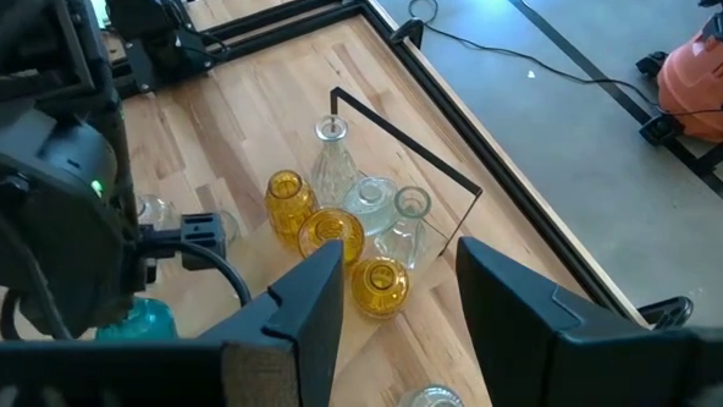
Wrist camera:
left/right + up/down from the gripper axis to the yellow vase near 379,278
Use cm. It's 0.3cm to the right and 16.7cm down.
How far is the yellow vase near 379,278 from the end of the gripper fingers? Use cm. I estimate 29.3cm.
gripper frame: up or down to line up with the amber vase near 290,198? Shift down.
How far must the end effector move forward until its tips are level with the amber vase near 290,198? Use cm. That'd be 29.6cm.
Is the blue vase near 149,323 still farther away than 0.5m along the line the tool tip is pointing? No.
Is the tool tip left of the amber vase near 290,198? No.
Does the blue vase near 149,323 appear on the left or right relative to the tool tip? Left, that's it.
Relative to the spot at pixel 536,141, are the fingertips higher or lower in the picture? The fingertips are lower in the picture.
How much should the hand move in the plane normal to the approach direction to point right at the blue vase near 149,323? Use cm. You'd move 20.3cm to the left and 18.2cm down.
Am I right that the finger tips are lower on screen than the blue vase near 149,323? No.
